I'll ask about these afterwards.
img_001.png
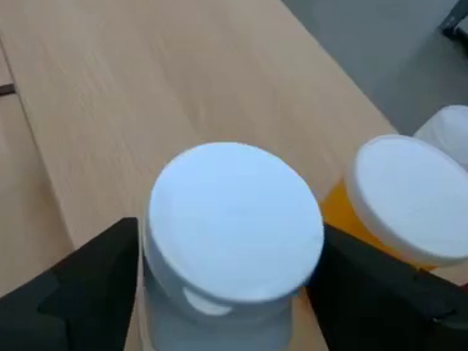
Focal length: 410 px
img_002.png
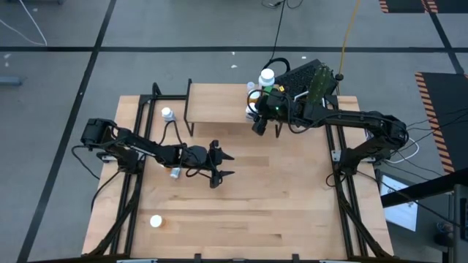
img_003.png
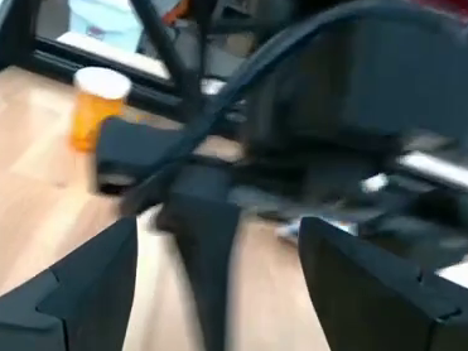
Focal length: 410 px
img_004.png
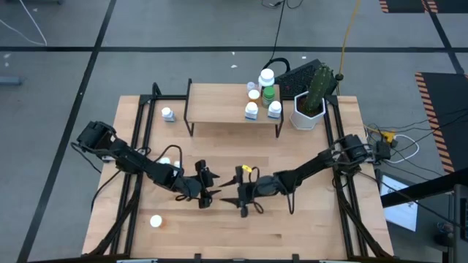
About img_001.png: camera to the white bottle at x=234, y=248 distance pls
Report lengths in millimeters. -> 78 millimeters.
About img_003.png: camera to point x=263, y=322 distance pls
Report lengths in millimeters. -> 279 millimeters.
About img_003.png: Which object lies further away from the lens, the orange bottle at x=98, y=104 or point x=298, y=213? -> The orange bottle at x=98, y=104.
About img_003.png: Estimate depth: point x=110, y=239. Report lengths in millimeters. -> 87 millimeters.
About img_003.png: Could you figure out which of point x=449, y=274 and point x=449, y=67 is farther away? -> Point x=449, y=274.
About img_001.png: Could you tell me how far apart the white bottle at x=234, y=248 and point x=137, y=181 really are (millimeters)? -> 117 millimeters.
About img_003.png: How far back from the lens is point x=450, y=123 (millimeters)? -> 128 millimeters.
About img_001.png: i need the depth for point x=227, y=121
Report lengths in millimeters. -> 222 millimeters.
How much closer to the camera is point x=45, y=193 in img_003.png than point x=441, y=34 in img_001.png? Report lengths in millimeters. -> 2072 millimeters.
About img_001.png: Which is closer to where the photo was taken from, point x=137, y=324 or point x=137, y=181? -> Point x=137, y=324.
